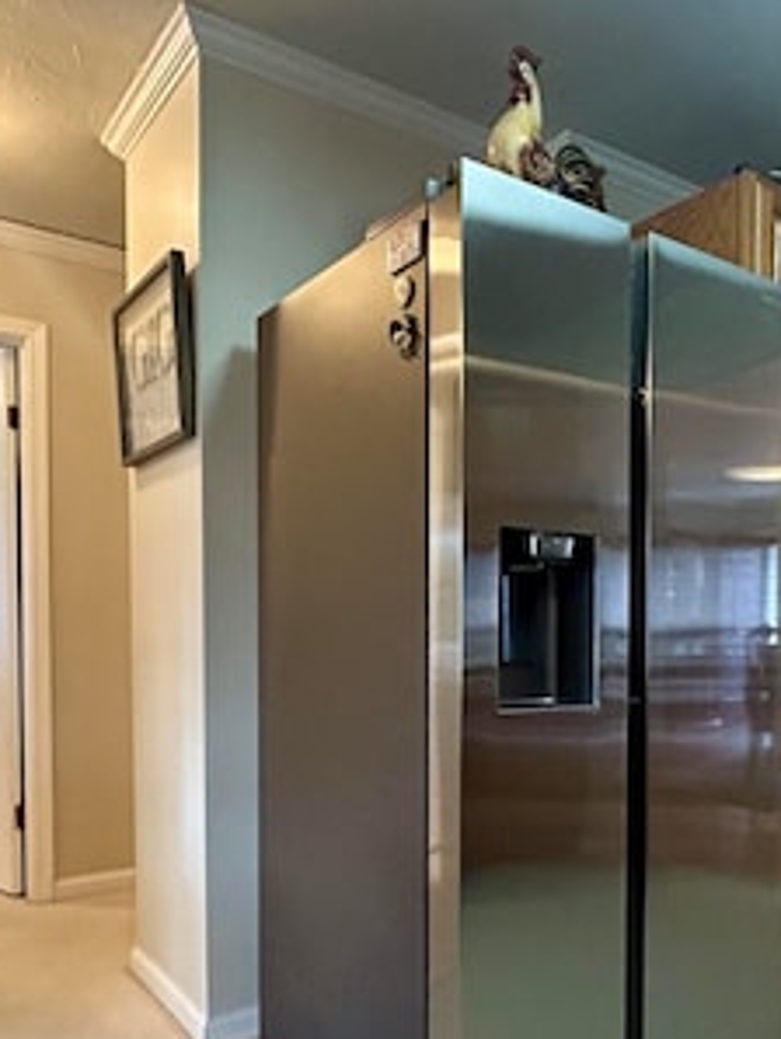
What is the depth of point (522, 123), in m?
1.914
